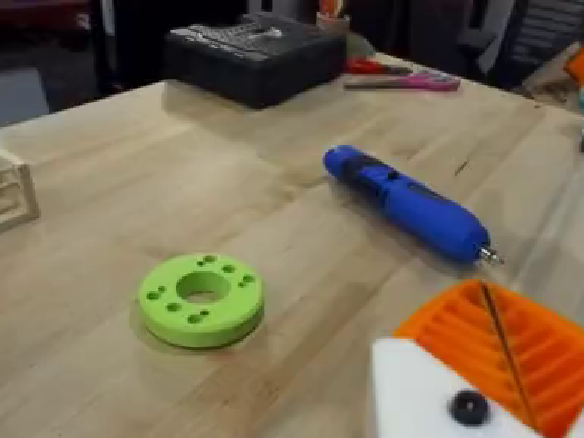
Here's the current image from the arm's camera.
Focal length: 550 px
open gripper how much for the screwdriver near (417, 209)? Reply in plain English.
The screwdriver near (417, 209) has a width of 1.6in.
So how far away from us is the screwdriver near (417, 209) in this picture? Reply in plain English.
The picture puts the screwdriver near (417, 209) at a depth of 19.8in.
